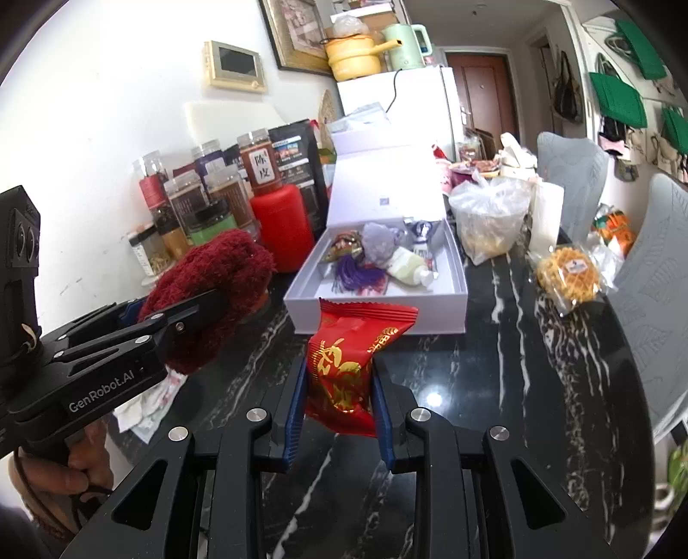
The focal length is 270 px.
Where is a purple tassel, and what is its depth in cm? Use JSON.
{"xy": [356, 275], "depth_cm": 39.8}
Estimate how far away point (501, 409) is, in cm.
20.2
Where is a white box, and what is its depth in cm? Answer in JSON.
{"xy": [437, 314], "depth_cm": 28.5}
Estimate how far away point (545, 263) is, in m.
0.290
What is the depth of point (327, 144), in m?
0.722
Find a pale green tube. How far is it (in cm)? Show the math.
Pixel: (408, 266)
Opposite edges: (403, 284), (420, 256)
Span in pixels = sqrt((420 - 403)**2 + (284 - 256)**2) = 33 px
Actual span ~ 4.8 cm
Distance from the camera = focal length * actual span / span in pixels = 270 * 4.8 / 33 = 39.3 cm
